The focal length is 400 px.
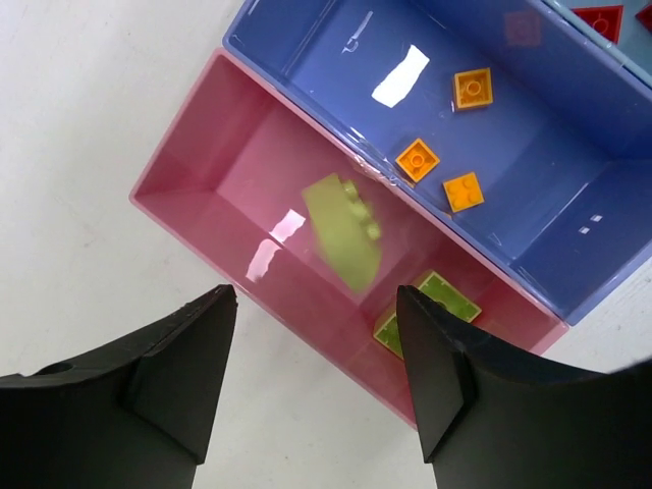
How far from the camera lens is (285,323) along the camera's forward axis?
0.546 feet

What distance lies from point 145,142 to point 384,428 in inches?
9.01

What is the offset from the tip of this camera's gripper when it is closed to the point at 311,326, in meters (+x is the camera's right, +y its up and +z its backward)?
(-0.002, -0.017, -0.027)

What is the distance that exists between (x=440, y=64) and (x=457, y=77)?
0.62 inches

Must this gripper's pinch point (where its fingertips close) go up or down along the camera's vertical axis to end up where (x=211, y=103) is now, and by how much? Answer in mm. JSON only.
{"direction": "up", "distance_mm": 78}

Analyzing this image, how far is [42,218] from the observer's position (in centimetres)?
26.2

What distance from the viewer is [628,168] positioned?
0.572ft

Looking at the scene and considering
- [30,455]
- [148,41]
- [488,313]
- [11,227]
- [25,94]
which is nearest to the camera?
[30,455]

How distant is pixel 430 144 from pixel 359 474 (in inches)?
8.33

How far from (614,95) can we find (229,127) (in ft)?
0.53

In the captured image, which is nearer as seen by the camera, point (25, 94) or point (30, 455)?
point (30, 455)

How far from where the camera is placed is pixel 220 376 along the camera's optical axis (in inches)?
5.21

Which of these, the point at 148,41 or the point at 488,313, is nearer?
the point at 488,313

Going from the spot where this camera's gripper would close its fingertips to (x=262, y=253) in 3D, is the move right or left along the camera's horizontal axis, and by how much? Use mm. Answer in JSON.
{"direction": "left", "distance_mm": 28}

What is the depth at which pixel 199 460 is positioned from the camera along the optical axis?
0.366ft

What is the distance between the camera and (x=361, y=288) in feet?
0.75

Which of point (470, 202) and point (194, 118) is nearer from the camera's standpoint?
point (194, 118)

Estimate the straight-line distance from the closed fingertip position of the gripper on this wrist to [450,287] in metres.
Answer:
0.08

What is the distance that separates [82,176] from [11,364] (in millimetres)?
161

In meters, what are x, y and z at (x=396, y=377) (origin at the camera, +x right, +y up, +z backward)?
(0.033, -0.061, -0.191)

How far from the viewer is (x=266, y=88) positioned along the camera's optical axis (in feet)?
0.48

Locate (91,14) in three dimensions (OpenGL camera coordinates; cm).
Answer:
(-13.7, 13.5, -22.7)

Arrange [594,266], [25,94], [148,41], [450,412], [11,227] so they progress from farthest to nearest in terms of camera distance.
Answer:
1. [11,227]
2. [25,94]
3. [148,41]
4. [594,266]
5. [450,412]

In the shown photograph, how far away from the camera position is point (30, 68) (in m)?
0.24

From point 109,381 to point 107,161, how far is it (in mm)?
217

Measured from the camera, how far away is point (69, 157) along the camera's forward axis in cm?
24.9

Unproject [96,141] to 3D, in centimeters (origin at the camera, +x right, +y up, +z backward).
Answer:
(-14.3, 6.7, -24.3)
